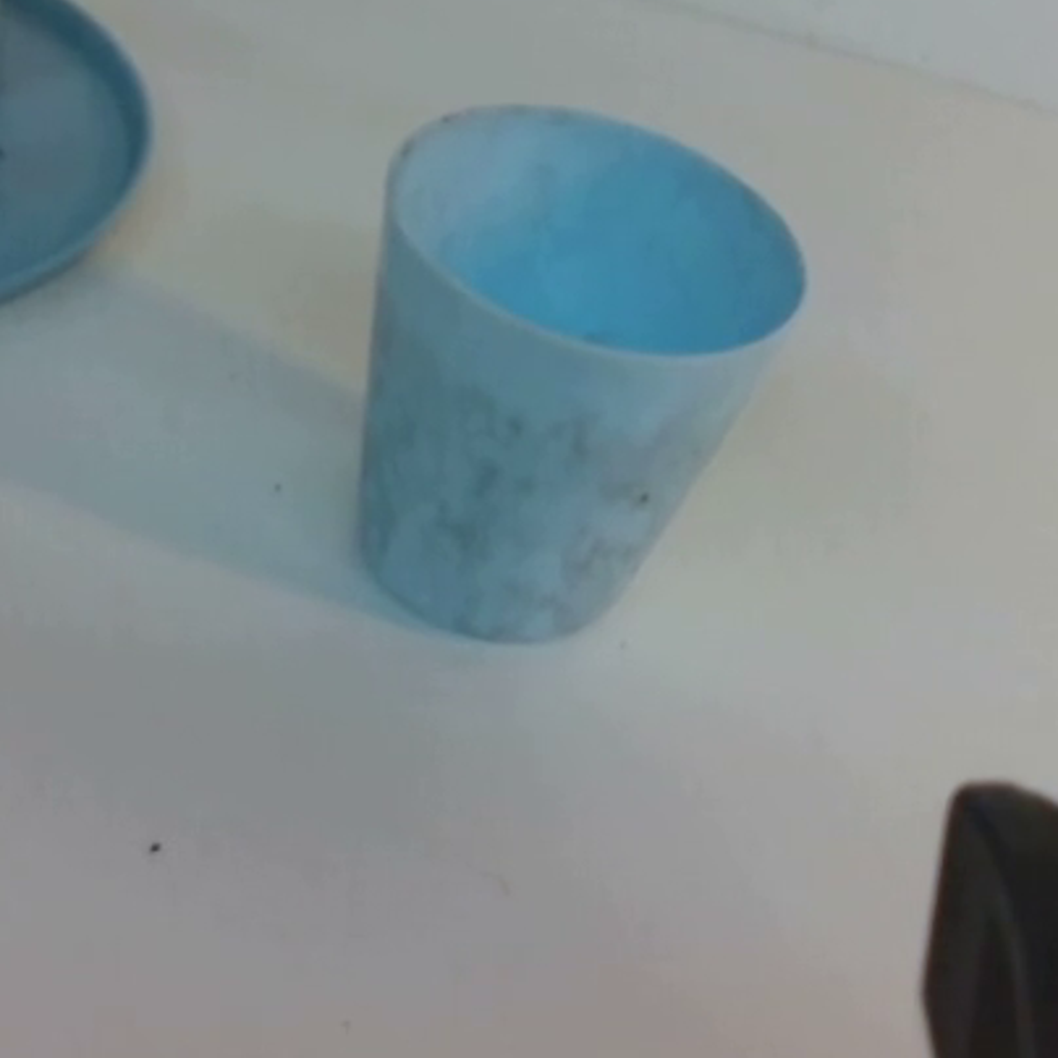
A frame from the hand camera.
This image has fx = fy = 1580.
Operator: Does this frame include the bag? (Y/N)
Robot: N.
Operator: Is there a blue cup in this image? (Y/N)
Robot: Y.
